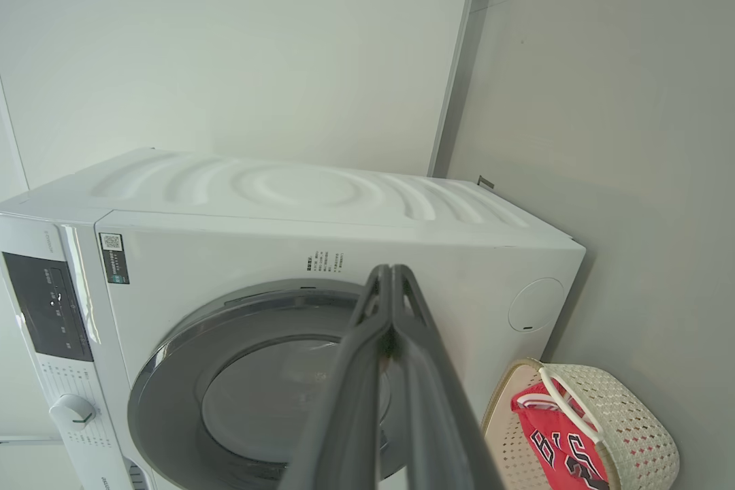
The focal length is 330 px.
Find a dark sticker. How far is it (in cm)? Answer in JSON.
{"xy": [109, 239], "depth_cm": 35.3}
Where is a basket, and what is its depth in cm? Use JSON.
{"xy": [635, 446], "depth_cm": 37.1}
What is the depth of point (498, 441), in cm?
56.0
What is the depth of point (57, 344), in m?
0.40
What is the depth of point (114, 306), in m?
0.38
